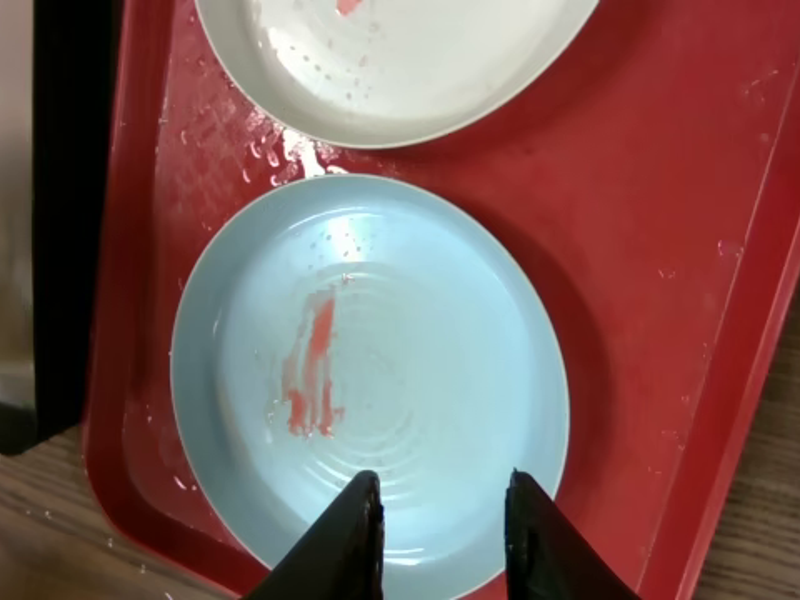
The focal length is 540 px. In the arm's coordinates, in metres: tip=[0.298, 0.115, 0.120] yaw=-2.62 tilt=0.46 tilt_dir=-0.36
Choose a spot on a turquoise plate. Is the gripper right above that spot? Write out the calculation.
Turquoise plate: at (365, 384)
Going straight down, the gripper lands at: (539, 366)
Gap right in the image ≈ -0.078 m
Gap up in the image ≈ -0.015 m
Image right, in the arm's axes = (cos(yaw), sin(yaw)) = (cos(-2.62), sin(-2.62)) = (-0.867, -0.498)
Image up, in the arm's axes = (-sin(yaw), cos(yaw)) = (0.498, -0.867)
Move = gap right * image right + gap up * image up = -0.078 * (-0.867, -0.498) + (-0.015) * (0.498, -0.867) = (0.060, 0.052) m
New position = tip + move = (0.298, 0.115) + (0.060, 0.052) = (0.358, 0.167) m
Length of the move = sqrt(0.060^2 + 0.052^2) = 0.079 m
Lined up (within 0.02 m)? 0.079 >= 0.02, so no
